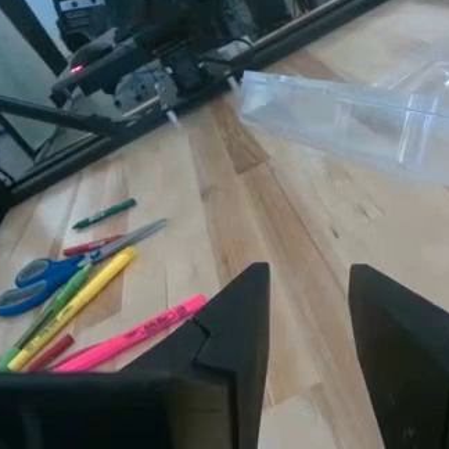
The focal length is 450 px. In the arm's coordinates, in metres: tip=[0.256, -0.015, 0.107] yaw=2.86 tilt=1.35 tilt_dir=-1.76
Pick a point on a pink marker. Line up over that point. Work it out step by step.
Pink marker: pixel (101, 352)
Going straight down, the gripper lands: below the image
Error right in the image ≈ -0.197 m
Error up in the image ≈ 0.127 m
Image right, in the arm's axes = (cos(yaw), sin(yaw)) = (cos(2.86), sin(2.86)) = (-0.961, 0.278)
Image up, in the arm's axes = (-sin(yaw), cos(yaw)) = (-0.278, -0.961)
Move = error right × image right + error up × image up = -0.197 × (-0.961, 0.278) + 0.127 × (-0.278, -0.961) = (0.154, -0.177) m
Target = tip + move = (0.256, -0.015) + (0.154, -0.177) = (0.410, -0.192) m
Length of the move = √(0.154² + (-0.177)²) = 0.235 m
Lined up before the move (within 0.02 m)? 0.235 ≥ 0.02, so no
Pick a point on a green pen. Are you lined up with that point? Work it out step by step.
Green pen: pixel (129, 204)
Going straight down, the gripper lands: below the image
Error right in the image ≈ -0.242 m
Error up in the image ≈ 0.347 m
Image right, in the arm's axes = (cos(yaw), sin(yaw)) = (cos(2.86), sin(2.86)) = (-0.961, 0.278)
Image up, in the arm's axes = (-sin(yaw), cos(yaw)) = (-0.278, -0.961)
Move = error right × image right + error up × image up = -0.242 × (-0.961, 0.278) + 0.347 × (-0.278, -0.961) = (0.136, -0.401) m
Target = tip + move = (0.256, -0.015) + (0.136, -0.401) = (0.392, -0.416) m
Length of the move = √(0.136² + (-0.401)²) = 0.423 m
Lined up (within 0.02 m)? 0.423 ≥ 0.02, so no
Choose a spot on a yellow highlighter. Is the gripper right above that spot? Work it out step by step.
Yellow highlighter: pixel (125, 255)
Going straight down, the gripper lands: below the image
Error right in the image ≈ -0.211 m
Error up in the image ≈ 0.240 m
Image right, in the arm's axes = (cos(yaw), sin(yaw)) = (cos(2.86), sin(2.86)) = (-0.961, 0.278)
Image up, in the arm's axes = (-sin(yaw), cos(yaw)) = (-0.278, -0.961)
Move = error right × image right + error up × image up = -0.211 × (-0.961, 0.278) + 0.240 × (-0.278, -0.961) = (0.136, -0.289) m
Target = tip + move = (0.256, -0.015) + (0.136, -0.289) = (0.392, -0.304) m
Length of the move = √(0.136² + (-0.289)²) = 0.319 m
Lined up (within 0.02 m)? 0.319 ≥ 0.02, so no
